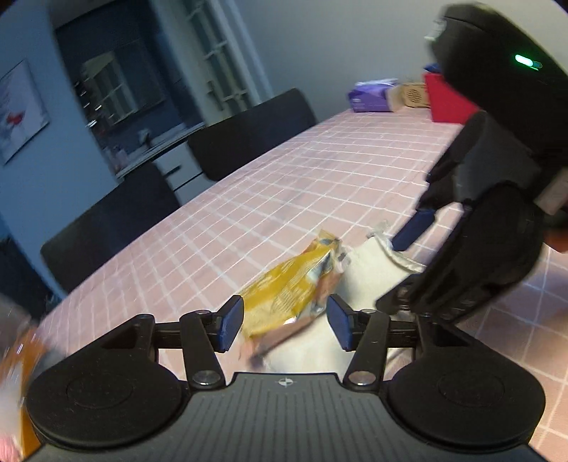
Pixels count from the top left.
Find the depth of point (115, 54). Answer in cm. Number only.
149.6

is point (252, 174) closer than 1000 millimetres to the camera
yes

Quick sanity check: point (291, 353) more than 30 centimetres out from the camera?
no

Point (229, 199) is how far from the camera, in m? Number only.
0.520

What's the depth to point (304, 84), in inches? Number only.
36.5

